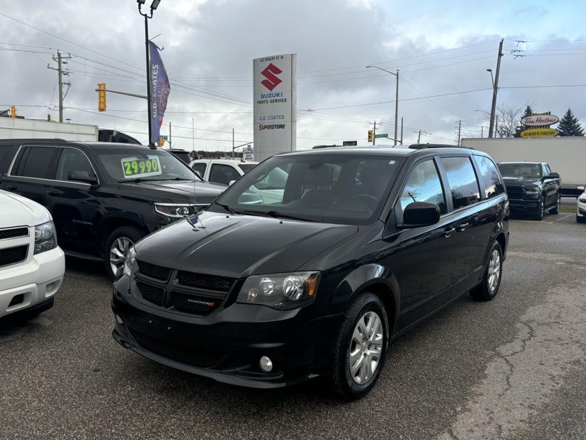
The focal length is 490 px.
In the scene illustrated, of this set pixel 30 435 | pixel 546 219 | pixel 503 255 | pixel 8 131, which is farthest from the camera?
pixel 8 131

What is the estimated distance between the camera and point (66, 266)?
7.14 metres

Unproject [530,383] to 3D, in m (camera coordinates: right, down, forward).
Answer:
(1.72, 1.19, 3.59)

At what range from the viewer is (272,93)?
1883cm

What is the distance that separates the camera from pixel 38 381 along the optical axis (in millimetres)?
3447

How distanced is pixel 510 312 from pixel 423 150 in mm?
2248

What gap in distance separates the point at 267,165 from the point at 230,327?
7.26ft

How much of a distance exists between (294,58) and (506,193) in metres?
13.6

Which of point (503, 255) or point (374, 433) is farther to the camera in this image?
point (503, 255)

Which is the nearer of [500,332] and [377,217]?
[377,217]

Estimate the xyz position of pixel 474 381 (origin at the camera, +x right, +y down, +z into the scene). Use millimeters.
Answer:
(1314, 1171, 3590)

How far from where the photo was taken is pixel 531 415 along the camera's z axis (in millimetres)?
3125

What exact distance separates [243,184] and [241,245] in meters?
1.51

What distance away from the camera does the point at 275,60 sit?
18484 millimetres

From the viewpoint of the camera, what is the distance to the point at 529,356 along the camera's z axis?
409 centimetres

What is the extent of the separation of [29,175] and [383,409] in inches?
237

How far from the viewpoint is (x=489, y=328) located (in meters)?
4.80

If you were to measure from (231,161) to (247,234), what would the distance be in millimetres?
9085

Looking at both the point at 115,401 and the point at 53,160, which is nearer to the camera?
the point at 115,401

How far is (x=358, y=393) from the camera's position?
318 centimetres

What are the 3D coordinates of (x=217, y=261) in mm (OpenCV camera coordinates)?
(-452, 252, 2973)

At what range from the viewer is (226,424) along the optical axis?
2.92m

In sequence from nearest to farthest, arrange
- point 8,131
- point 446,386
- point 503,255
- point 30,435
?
point 30,435
point 446,386
point 503,255
point 8,131
